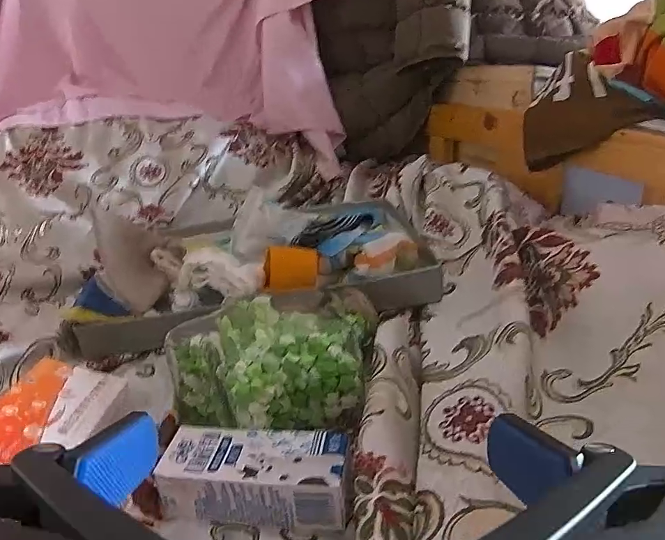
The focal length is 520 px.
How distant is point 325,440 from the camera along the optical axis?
29.8cm

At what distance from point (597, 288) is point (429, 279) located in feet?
0.506

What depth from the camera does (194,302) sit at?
1.503 feet

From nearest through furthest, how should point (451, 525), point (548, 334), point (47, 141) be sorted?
point (451, 525) < point (548, 334) < point (47, 141)

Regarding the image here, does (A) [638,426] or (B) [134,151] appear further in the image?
(B) [134,151]

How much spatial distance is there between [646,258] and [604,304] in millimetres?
48

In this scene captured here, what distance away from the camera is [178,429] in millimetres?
315

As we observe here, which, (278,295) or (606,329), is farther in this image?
(278,295)

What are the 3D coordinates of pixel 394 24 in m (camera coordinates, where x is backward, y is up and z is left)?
(-0.854, 0.442, -0.112)

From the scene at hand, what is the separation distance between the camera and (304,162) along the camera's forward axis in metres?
0.847

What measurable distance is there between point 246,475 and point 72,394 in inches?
5.77

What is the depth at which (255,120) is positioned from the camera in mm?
952

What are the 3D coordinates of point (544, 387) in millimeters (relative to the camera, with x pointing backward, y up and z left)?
(-344, -83, -153)

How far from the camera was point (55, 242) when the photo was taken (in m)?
0.623

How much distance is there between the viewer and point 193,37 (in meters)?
1.072

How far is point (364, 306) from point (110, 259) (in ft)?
0.773

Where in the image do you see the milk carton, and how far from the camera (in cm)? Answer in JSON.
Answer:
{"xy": [254, 478], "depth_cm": 26.8}

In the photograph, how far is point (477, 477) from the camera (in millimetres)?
250
